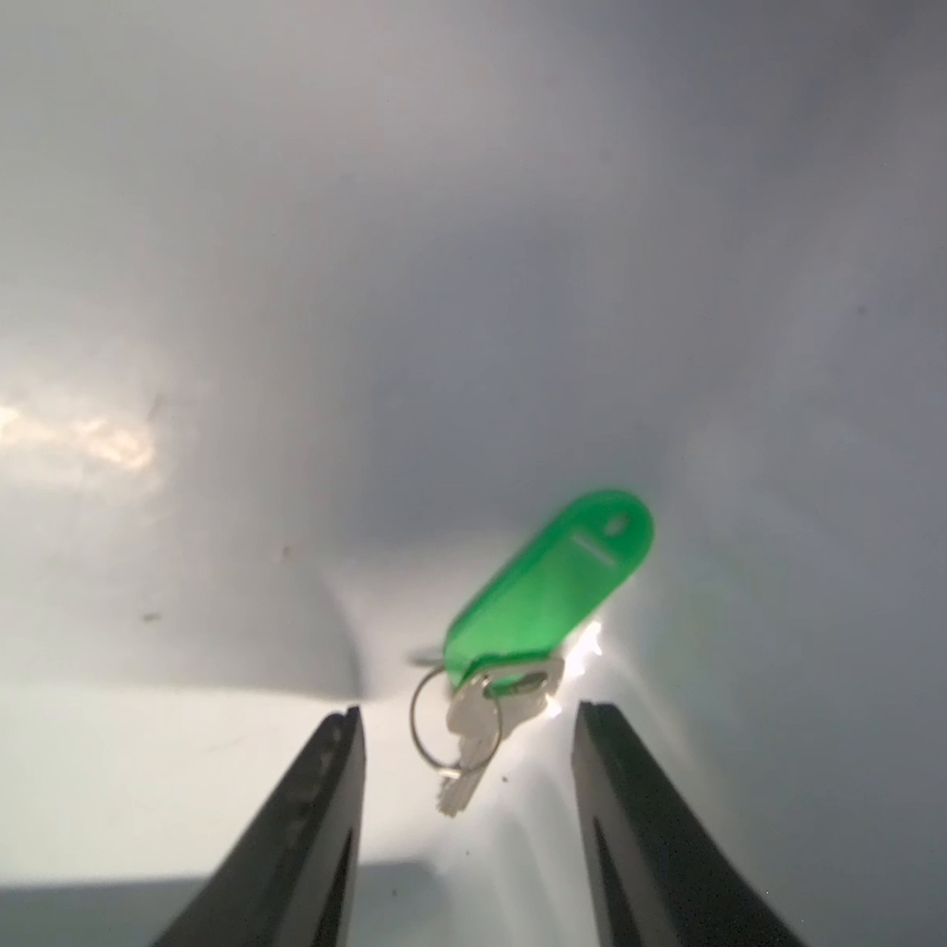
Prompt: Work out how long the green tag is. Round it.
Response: About 5 cm.

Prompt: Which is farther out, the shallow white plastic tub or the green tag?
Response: The green tag.

